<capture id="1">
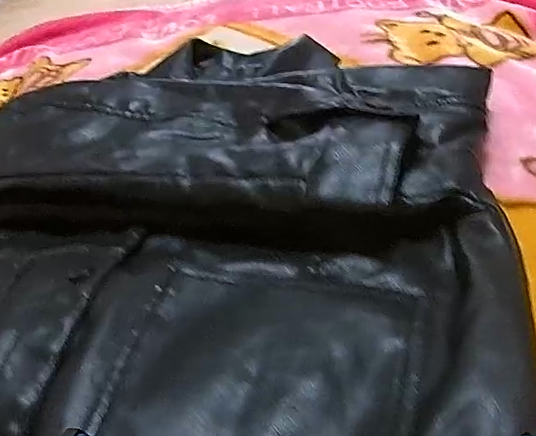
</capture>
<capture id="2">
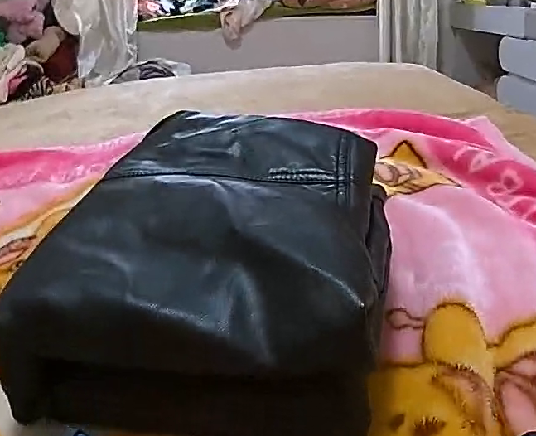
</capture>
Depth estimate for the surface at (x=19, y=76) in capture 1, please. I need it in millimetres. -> about 690 mm
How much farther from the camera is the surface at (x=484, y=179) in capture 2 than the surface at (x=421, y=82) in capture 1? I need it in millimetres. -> 155 mm
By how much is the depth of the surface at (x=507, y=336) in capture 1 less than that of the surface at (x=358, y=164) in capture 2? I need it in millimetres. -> 177 mm
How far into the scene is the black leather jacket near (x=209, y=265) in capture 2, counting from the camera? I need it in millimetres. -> about 246 mm
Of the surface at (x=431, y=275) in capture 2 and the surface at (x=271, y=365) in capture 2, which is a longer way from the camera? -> the surface at (x=431, y=275) in capture 2
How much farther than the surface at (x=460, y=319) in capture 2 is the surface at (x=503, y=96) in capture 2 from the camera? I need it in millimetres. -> about 1884 mm
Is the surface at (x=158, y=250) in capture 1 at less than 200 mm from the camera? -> nope
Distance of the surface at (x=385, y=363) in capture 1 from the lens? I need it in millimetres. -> about 192 mm
